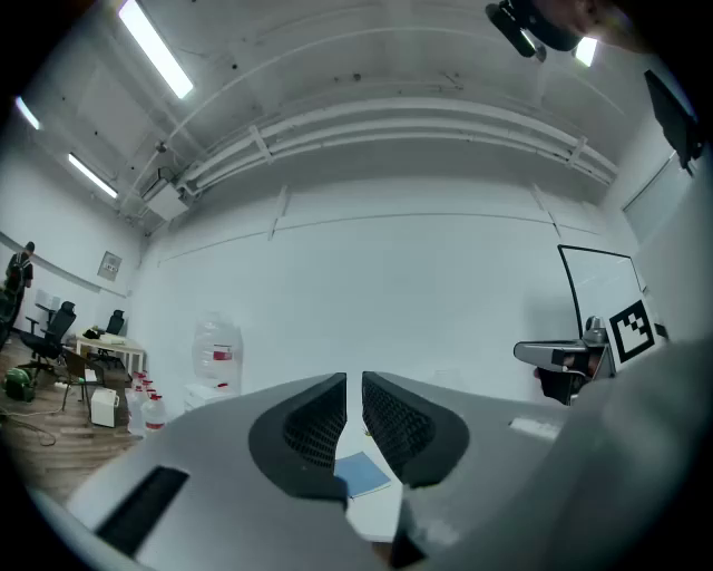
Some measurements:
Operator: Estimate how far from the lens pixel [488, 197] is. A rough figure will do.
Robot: 43 inches
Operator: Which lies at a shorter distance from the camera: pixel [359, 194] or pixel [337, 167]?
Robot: pixel [359, 194]
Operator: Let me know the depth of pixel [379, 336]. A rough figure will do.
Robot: 36 inches
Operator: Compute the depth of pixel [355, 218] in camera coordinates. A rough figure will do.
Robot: 49 inches
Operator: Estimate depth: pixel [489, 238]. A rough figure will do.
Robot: 38 inches
